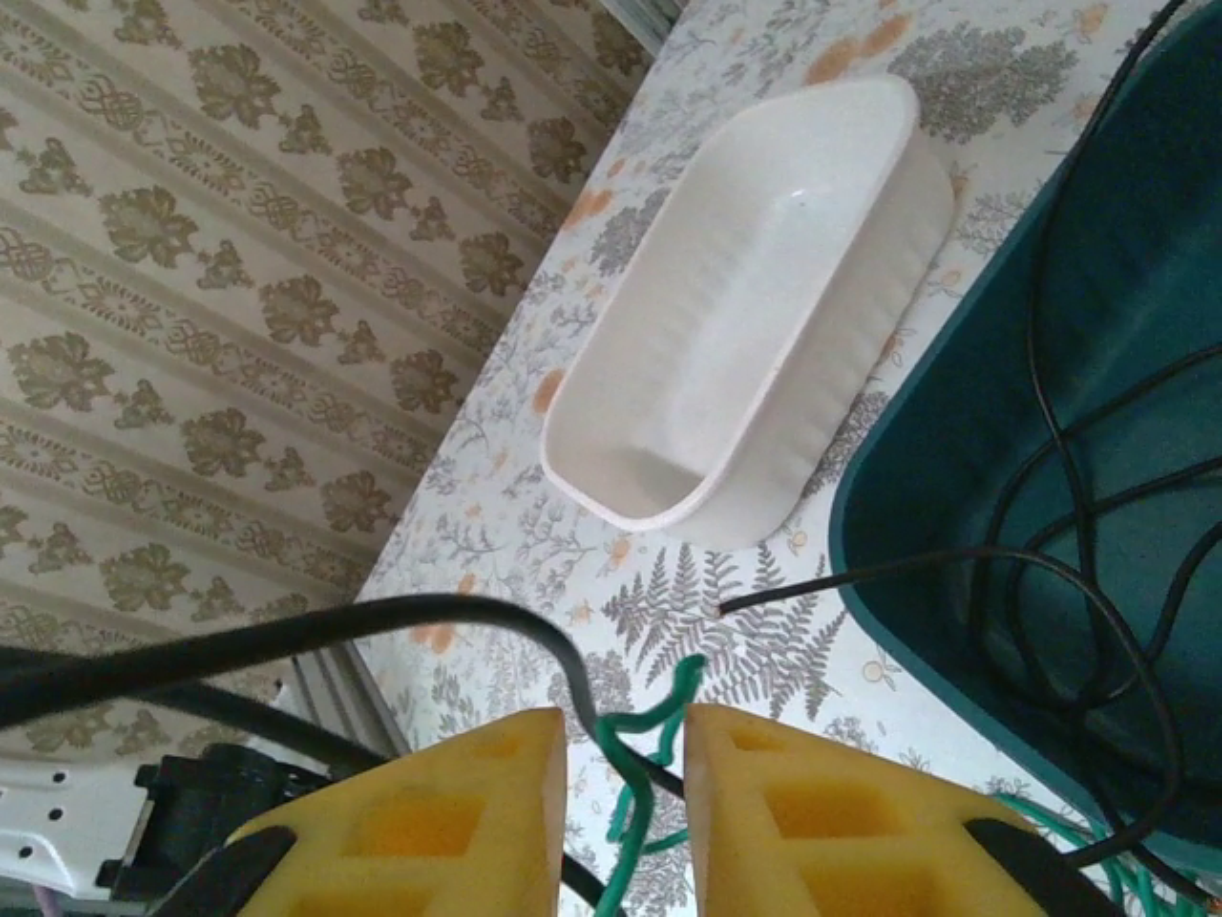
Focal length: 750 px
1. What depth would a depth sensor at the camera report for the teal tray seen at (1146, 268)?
around 268 mm
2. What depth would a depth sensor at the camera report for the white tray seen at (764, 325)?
around 427 mm
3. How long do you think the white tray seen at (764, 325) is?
around 238 mm
